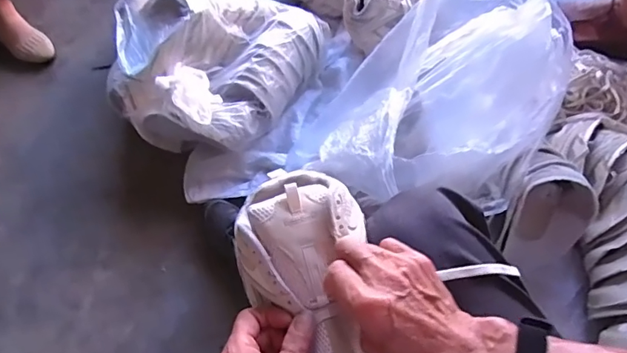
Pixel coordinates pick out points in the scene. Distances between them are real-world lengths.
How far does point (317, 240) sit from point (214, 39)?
0.771m

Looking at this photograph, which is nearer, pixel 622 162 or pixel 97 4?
pixel 622 162

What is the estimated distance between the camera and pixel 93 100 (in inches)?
44.00

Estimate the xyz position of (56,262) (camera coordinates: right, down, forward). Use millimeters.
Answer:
(-537, 180, 961)

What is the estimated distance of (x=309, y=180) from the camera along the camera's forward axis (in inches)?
18.09

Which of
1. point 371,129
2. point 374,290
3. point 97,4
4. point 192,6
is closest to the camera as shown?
point 374,290

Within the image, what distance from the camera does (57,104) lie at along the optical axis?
3.716 feet

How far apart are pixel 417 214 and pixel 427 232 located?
0.063 feet

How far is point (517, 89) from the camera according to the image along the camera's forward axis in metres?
0.921

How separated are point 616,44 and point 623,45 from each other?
14mm

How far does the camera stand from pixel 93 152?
1.037 meters

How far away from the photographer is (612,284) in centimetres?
85.8

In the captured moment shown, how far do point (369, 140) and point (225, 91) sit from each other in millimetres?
326

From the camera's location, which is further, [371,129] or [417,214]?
[371,129]

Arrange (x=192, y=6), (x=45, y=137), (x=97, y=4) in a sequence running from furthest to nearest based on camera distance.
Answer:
1. (x=97, y=4)
2. (x=45, y=137)
3. (x=192, y=6)

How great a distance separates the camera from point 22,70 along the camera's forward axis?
1204 mm

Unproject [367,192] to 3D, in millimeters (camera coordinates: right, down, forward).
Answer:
(98, 32, 888)

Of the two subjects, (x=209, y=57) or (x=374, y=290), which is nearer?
(x=374, y=290)

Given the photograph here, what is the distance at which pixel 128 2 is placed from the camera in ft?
3.462

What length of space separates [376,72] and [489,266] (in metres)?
0.610

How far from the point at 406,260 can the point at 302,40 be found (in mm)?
796

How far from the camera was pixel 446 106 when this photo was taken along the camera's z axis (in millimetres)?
892

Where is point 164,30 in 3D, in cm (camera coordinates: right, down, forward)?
(-30.5, -29.5, 97.8)
